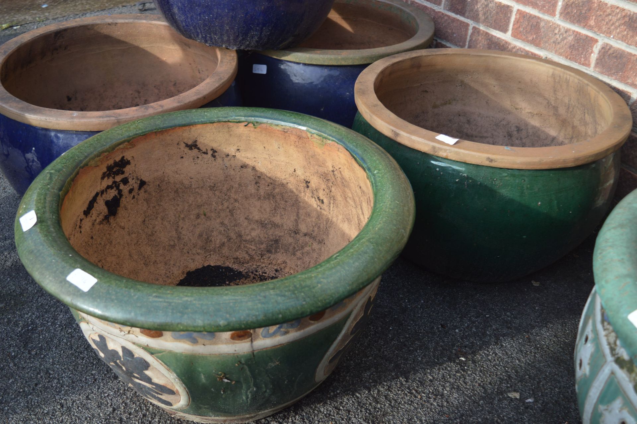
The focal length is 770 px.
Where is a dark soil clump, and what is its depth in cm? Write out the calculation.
Location: (222, 277)
Edge pixels: (176, 284), (277, 277)
Span in the image = √((277 - 176)² + (284 - 277)²) = 101 px
True span ≈ 17.3 cm
Depth = focal length · true span / span in the image = 770 · 17.3 / 101 = 131.9 cm
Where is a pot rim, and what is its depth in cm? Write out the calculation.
Location: (215, 301)
Edge pixels: (18, 250), (409, 228)
Span in the image = √((409 - 18)² + (250 - 228)²) = 392 px
True span ≈ 46.2 cm
Depth = focal length · true span / span in the image = 770 · 46.2 / 392 = 90.8 cm
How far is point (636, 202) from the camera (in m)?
0.912
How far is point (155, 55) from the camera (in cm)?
159.3
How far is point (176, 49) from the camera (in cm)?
157.2
